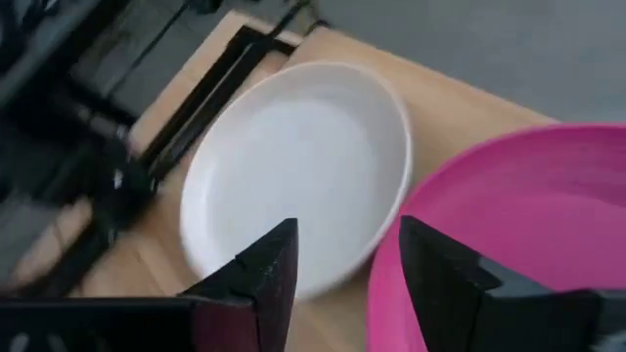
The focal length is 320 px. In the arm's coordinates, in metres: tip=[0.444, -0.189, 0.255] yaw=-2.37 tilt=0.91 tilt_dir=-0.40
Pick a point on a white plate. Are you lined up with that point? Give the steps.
White plate: at (303, 156)
Where the gripper would land if lowered vertically: (412, 274)
Offset right in the picture ≈ -0.073 m
Offset up in the picture ≈ 0.097 m
Picture right, in the arm's axes = (cos(yaw), sin(yaw)) = (cos(-2.37), sin(-2.37)) = (-0.717, -0.697)
Picture up, in the arm's axes = (-sin(yaw), cos(yaw)) = (0.697, -0.717)
Move = offset right × picture right + offset up × picture up = -0.073 × (-0.717, -0.697) + 0.097 × (0.697, -0.717) = (0.120, -0.019) m
Goal = tip + move = (0.444, -0.189) + (0.120, -0.019) = (0.564, -0.208) m
Distance to move = √(0.120² + (-0.019)²) = 0.121 m
Lined up (within 0.02 m)? 0.121 ≥ 0.02, so no
